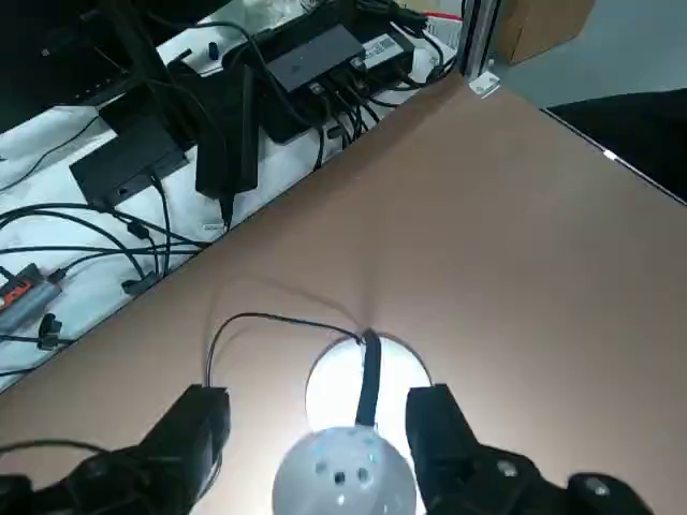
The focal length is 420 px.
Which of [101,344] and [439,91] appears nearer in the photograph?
[101,344]

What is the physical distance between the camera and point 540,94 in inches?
66.38

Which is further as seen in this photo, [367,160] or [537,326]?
[367,160]

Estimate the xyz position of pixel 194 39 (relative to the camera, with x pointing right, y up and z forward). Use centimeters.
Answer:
(-28.1, 41.2, 76.0)

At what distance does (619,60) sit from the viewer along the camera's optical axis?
5.688 feet

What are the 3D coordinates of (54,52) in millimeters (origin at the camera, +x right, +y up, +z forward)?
(-379, 272, 533)

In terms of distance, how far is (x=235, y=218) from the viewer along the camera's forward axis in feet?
1.921

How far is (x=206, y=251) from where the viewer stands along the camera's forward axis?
0.557 m

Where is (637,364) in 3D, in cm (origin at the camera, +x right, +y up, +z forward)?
(32.6, -11.5, 46.1)

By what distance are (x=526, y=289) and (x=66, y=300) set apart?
1.940 ft

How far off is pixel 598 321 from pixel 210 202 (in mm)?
530

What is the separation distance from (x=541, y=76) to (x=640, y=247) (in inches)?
58.62

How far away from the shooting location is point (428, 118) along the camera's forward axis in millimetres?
634

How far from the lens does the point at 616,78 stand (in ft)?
5.552

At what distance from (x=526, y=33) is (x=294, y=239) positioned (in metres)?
1.604

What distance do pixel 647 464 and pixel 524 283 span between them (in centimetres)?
21.9

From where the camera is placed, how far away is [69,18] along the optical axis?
0.516 meters

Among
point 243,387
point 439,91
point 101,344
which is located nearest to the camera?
point 243,387

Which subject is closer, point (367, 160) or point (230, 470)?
point (230, 470)

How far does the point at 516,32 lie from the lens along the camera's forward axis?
1637 mm

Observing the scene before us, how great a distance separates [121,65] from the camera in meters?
0.567

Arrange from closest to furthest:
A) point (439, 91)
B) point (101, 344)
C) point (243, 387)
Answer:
point (243, 387) → point (101, 344) → point (439, 91)

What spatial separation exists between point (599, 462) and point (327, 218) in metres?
0.416
